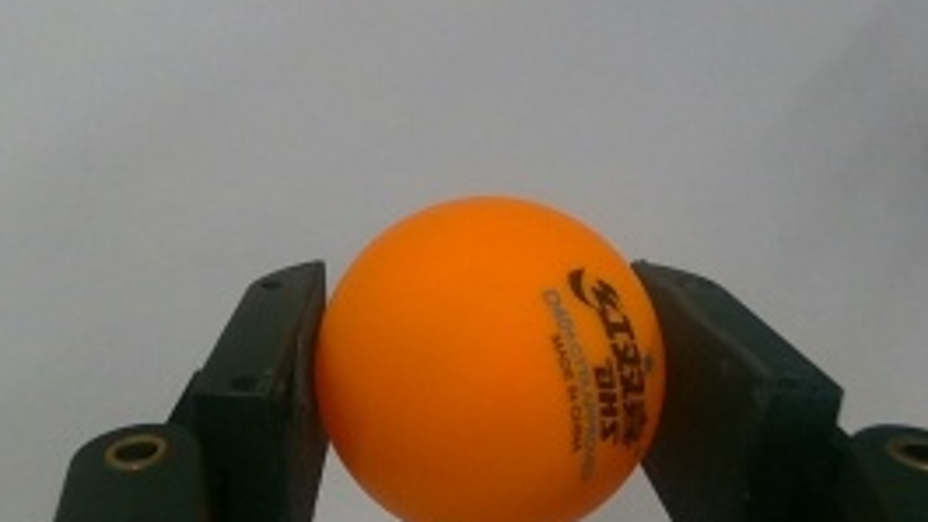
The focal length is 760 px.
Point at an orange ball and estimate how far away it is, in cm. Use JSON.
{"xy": [488, 341], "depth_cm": 8.1}
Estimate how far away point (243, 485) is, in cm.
7.7
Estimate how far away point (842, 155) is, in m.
0.264
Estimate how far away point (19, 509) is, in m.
0.183
